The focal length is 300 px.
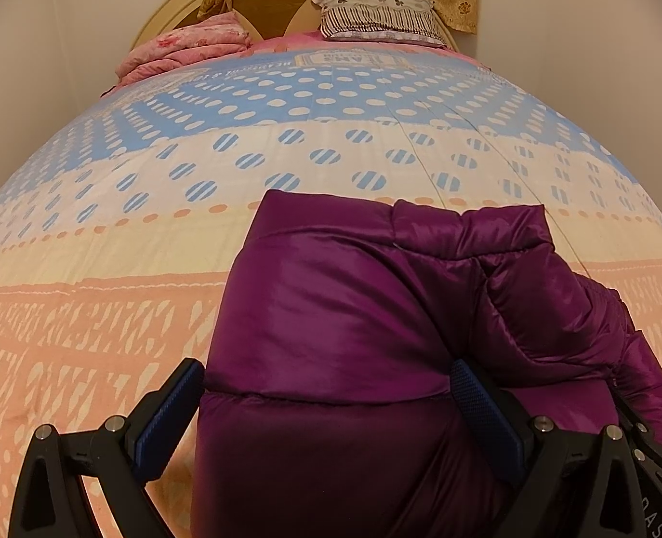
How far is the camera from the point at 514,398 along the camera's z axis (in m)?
0.073

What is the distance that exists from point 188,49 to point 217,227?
113.3cm

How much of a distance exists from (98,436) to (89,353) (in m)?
0.118

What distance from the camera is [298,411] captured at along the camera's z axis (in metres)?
0.087

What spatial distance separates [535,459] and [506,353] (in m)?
0.048

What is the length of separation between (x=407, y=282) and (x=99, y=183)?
360mm

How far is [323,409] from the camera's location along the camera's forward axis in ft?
0.288

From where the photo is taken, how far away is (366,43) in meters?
0.919

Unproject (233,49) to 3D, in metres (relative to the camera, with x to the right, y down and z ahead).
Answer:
(-0.370, -0.854, 0.893)

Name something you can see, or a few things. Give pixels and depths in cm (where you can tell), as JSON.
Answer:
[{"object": "striped pillow", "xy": [378, 17]}, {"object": "folded pink blanket", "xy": [184, 55], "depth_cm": 83.1}, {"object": "patterned bedspread", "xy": [81, 279], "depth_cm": 17.3}, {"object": "shiny purple puffer jacket", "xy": [362, 318], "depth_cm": 9.9}]

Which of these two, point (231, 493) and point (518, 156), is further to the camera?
point (518, 156)

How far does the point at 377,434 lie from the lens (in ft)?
0.275

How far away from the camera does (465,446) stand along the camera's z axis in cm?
7.9

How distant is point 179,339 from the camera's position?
143 millimetres

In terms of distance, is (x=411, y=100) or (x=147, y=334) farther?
(x=411, y=100)

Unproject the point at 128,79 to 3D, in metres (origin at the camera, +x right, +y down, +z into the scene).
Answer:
(-0.806, -0.771, 0.818)

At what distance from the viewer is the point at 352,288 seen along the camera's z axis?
0.333ft
